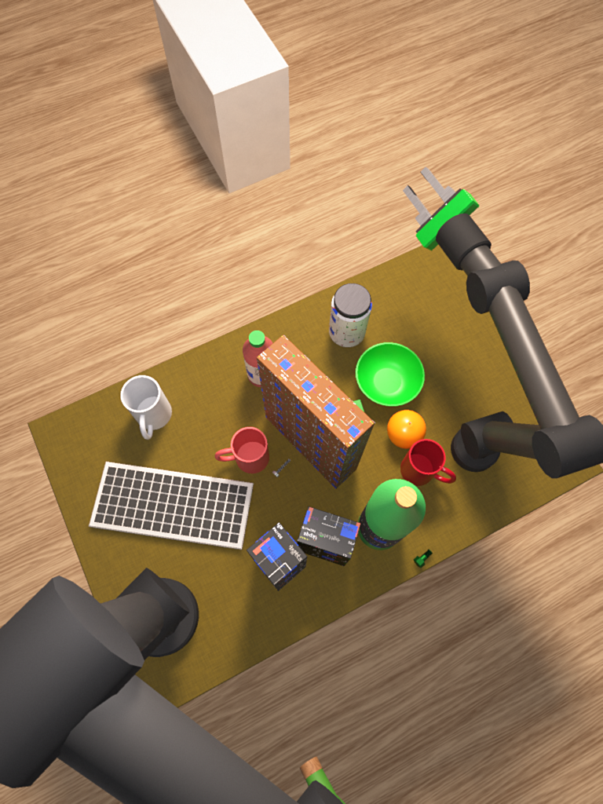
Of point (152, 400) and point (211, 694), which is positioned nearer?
point (152, 400)

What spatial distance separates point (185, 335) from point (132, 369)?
22.0cm

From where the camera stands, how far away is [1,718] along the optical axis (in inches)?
16.57

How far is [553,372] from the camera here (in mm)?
892

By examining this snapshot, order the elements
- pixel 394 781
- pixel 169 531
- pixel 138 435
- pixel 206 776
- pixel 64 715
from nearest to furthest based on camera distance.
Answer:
pixel 64 715, pixel 206 776, pixel 169 531, pixel 138 435, pixel 394 781

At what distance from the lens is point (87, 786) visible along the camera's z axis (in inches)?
65.02

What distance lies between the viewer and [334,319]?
122.5 cm

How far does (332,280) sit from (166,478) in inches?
48.89

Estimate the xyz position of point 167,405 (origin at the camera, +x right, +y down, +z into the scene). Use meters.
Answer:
(-0.272, 0.007, 1.214)

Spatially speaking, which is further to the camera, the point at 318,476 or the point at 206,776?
the point at 318,476

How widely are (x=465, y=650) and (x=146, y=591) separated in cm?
119.9

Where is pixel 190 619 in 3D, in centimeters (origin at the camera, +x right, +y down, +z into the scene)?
(-20.1, 39.4, 108.2)

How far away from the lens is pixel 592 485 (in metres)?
1.949

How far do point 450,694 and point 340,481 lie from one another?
96.9cm

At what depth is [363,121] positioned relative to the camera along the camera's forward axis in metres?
2.466

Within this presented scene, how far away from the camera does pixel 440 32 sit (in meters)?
2.641

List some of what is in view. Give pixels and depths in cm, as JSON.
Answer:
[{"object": "jar", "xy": [349, 315], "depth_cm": 117.6}]

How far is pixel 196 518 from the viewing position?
1.162m
